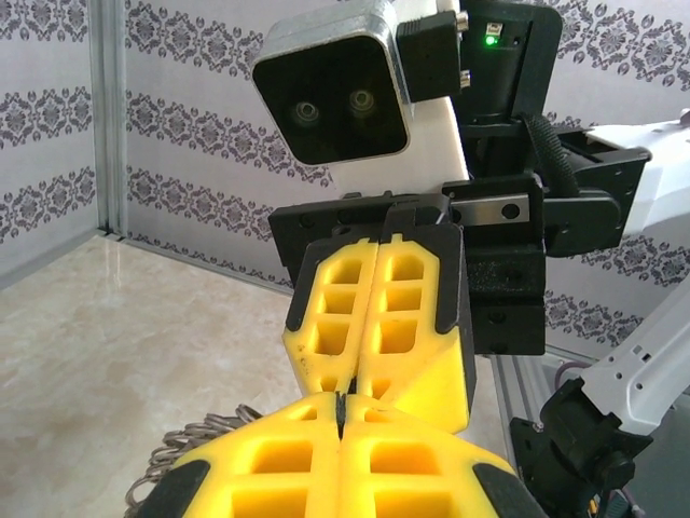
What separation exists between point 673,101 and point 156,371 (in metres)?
0.758

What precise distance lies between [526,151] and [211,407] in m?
0.428

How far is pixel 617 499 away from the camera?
19.23 inches

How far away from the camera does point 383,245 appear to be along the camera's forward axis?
0.448 ft

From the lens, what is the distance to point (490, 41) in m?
0.184

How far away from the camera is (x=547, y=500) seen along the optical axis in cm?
45.7

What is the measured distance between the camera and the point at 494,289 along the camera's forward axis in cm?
15.9

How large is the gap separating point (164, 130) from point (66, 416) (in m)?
0.484

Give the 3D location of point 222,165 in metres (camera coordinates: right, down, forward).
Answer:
(-0.199, -0.168, 0.734)

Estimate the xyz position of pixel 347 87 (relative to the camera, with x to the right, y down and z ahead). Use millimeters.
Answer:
(3, -51, 123)

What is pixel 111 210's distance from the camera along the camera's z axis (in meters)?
0.797

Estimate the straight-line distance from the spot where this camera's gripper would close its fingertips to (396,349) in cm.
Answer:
3.0

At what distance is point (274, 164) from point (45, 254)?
397mm

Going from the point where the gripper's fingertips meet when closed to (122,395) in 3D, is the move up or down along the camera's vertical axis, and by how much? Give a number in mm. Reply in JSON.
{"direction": "down", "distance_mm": 116}

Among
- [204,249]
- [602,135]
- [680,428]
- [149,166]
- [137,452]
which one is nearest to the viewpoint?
[602,135]

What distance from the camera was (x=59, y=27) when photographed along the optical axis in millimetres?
596

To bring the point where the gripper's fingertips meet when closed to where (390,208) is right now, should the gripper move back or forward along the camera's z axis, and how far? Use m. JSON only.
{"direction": "forward", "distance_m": 0.057}

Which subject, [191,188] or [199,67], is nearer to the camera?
[199,67]

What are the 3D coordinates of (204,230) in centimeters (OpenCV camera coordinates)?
(-25.2, -6.1, 79.9)

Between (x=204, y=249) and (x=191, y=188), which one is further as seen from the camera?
(x=204, y=249)

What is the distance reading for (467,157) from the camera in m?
0.223

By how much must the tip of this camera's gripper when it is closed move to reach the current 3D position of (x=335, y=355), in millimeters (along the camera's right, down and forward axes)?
(-1, -7, 31)

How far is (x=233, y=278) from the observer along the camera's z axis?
726 mm

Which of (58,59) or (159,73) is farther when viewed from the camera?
(159,73)

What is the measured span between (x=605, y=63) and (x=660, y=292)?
37.6cm

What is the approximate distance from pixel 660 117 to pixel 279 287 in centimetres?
63.2

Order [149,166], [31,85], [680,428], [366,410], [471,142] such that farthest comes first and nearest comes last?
1. [149,166]
2. [680,428]
3. [31,85]
4. [471,142]
5. [366,410]
